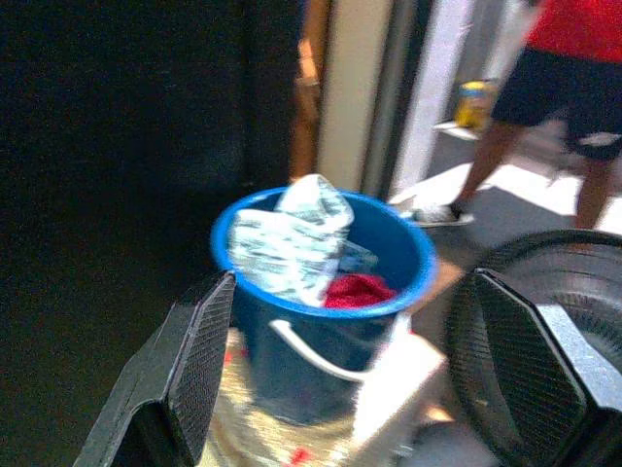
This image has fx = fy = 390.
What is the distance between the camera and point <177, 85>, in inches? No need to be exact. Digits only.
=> 20
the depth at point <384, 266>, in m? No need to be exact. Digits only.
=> 0.66
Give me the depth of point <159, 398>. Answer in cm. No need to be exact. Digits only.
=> 7
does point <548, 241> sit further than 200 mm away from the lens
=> Yes
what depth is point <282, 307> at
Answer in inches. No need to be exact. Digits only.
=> 16
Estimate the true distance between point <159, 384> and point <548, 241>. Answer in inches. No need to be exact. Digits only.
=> 21
